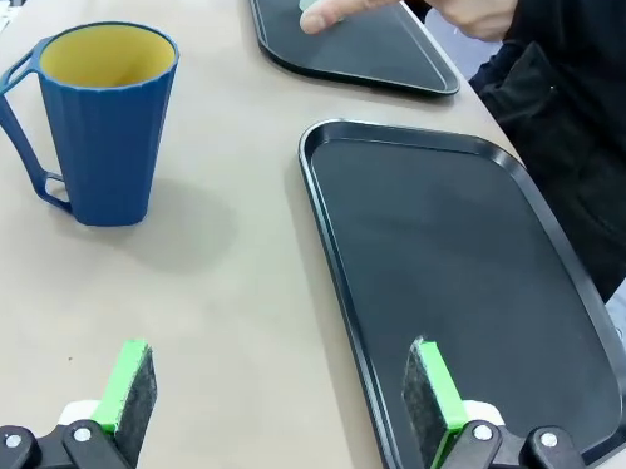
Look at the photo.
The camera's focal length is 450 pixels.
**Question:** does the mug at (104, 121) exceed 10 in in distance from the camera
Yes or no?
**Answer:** No

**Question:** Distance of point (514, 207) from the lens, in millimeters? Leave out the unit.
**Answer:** 425

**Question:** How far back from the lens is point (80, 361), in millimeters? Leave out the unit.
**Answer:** 223

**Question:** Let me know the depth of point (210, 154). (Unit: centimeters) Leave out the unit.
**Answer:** 35.4

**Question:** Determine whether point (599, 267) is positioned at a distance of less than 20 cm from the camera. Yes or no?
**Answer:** No

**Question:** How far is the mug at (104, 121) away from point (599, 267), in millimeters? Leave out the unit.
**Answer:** 596

